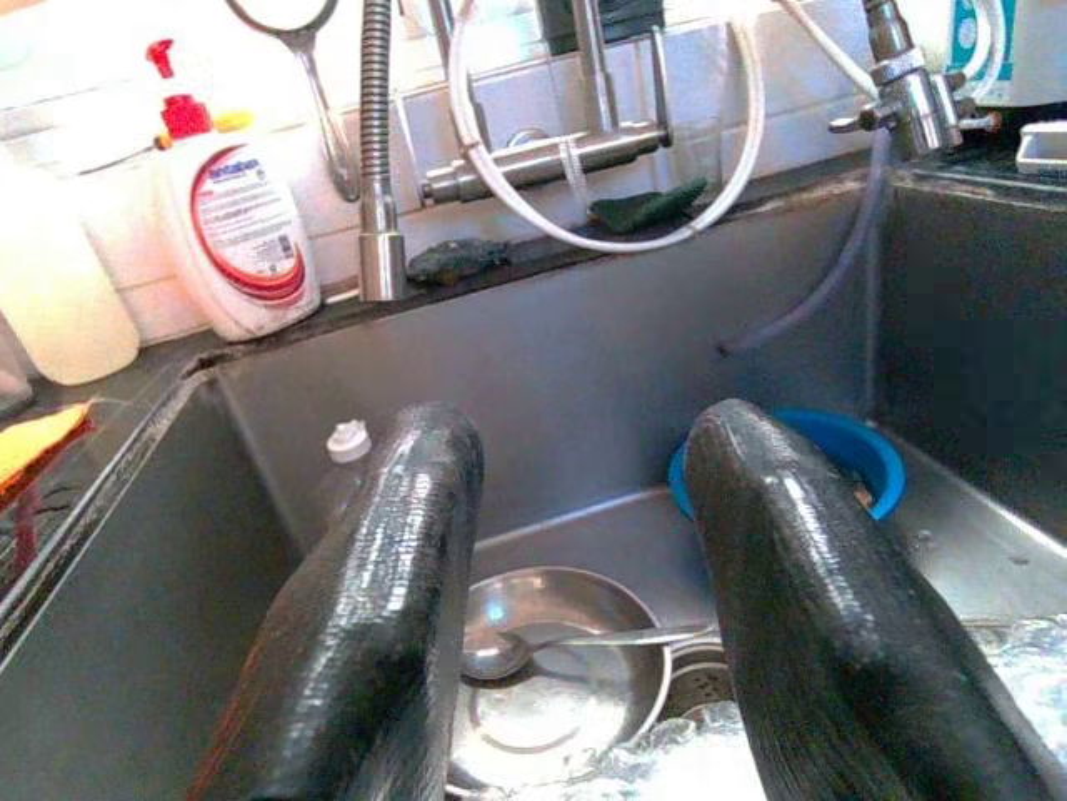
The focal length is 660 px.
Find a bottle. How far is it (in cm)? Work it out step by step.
Position in the image: (239, 237)
Opposite edges: (204, 106), (264, 334)
Size in the image = √((264 − 204)² + (334 − 106)²) = 236 px
True size ≈ 15.2 cm
Distance = focal length × true size / size in the image = 660 × 15.2 / 236 = 42.5 cm
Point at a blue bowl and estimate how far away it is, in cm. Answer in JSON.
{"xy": [851, 443], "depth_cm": 50.2}
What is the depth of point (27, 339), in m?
0.445
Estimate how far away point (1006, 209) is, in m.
0.394
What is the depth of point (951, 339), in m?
0.463
